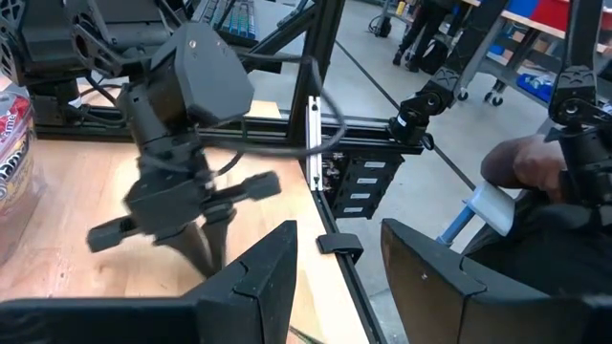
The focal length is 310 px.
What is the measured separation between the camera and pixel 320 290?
1.140 ft

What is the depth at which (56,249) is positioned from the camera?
315mm

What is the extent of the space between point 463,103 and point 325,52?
354.3 centimetres

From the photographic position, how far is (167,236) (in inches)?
10.97

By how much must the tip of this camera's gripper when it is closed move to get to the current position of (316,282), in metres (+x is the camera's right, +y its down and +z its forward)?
(0.000, 0.104, 0.246)

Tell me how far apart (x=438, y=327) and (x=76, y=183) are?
1.489ft

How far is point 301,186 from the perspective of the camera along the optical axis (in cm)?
48.4

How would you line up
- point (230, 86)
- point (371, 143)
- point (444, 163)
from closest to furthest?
point (230, 86), point (371, 143), point (444, 163)

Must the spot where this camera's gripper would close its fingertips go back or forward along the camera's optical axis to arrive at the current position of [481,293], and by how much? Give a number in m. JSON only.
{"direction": "back", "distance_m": 0.052}

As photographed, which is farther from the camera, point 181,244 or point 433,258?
point 181,244

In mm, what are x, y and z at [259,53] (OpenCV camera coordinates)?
(-70, -175, 442)

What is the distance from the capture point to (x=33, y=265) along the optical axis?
0.298m

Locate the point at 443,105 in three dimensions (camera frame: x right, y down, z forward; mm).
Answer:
(248, -128, 568)

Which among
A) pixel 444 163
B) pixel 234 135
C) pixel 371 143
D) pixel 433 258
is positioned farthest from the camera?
pixel 444 163

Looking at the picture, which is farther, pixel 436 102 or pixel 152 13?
pixel 436 102

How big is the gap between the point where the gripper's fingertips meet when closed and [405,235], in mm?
27

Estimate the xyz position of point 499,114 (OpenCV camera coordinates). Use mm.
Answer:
(2170, -693, 3485)

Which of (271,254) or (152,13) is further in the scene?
(152,13)

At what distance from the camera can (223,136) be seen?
0.514m

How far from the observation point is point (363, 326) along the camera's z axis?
1.071 feet

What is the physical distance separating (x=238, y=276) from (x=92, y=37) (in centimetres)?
26.7

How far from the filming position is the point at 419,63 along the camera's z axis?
389.0 cm

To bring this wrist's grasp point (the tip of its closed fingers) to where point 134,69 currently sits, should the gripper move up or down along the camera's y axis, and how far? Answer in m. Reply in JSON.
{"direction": "up", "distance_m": 0.104}

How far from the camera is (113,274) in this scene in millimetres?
308

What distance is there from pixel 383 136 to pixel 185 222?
48.7 cm

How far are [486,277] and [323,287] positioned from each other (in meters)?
0.309

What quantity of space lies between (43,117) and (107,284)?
0.940 feet
